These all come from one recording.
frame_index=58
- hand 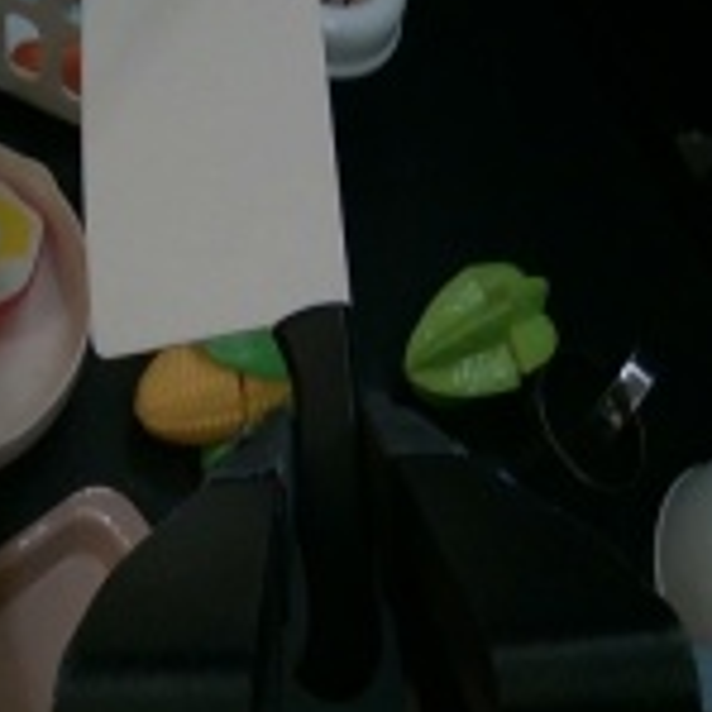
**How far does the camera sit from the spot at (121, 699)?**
70 millimetres

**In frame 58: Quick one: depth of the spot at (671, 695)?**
75 millimetres

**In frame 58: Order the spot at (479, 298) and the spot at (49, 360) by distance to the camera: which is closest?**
the spot at (49, 360)

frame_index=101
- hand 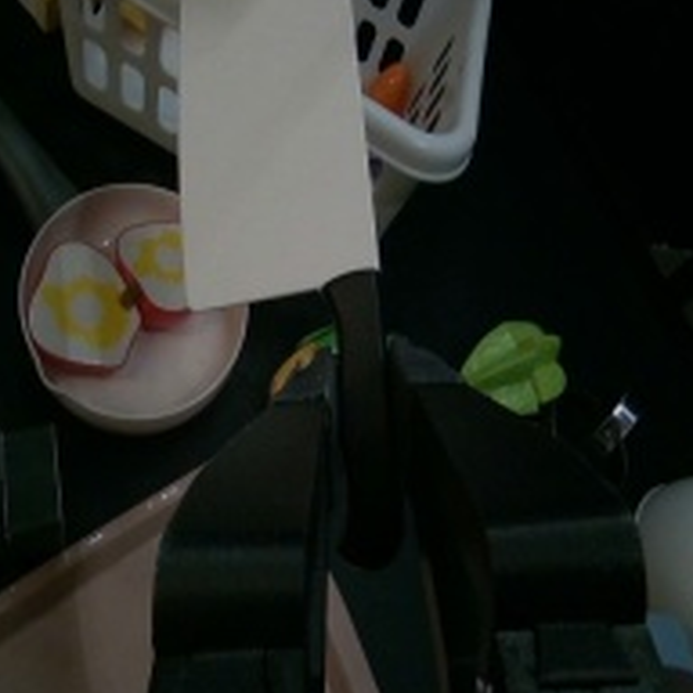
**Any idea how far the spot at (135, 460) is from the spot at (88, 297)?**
68 millimetres

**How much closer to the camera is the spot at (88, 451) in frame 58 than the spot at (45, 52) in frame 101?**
93 millimetres

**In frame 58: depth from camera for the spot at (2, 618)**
253 millimetres

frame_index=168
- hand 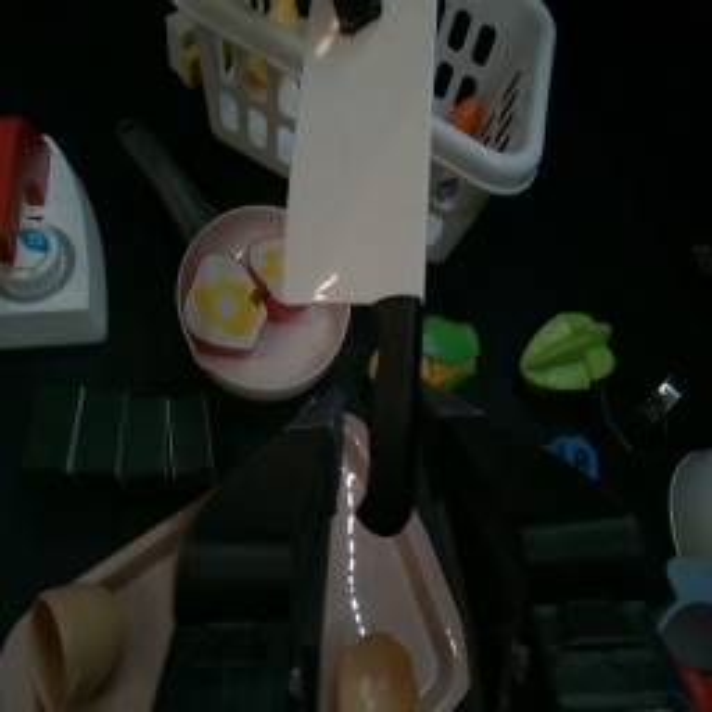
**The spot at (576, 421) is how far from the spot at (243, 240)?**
280 millimetres

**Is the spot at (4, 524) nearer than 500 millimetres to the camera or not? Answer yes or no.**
yes

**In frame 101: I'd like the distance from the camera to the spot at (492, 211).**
483 millimetres

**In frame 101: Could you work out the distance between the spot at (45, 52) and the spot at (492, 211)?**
357 millimetres

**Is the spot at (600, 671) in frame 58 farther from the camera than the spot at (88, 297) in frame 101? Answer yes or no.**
no

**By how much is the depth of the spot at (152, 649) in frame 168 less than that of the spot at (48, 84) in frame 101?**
136 millimetres

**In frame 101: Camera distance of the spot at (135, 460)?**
288 millimetres

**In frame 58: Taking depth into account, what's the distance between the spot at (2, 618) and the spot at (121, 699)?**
214 millimetres

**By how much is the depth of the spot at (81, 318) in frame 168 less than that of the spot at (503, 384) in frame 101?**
93 millimetres

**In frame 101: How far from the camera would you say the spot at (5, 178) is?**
311 millimetres

